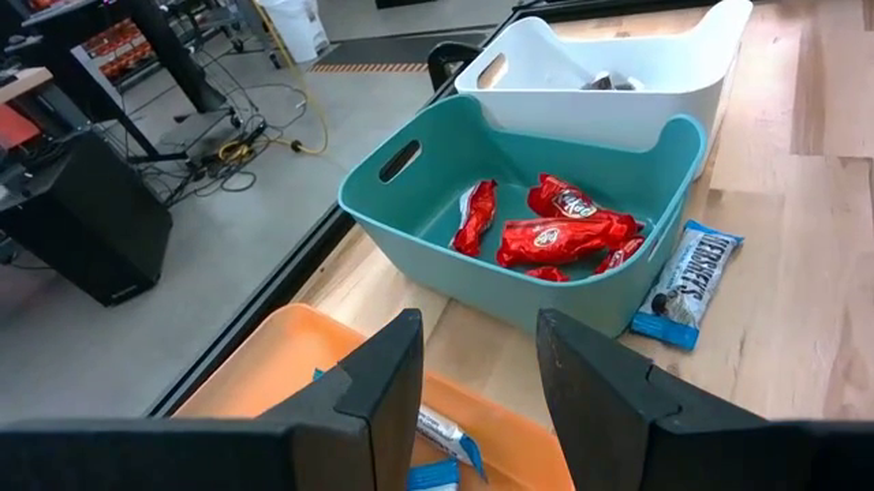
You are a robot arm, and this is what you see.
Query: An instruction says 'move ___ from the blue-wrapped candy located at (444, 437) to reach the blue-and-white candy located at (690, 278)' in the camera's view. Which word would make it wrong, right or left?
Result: left
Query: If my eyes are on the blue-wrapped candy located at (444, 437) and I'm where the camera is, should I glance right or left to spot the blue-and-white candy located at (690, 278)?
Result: right
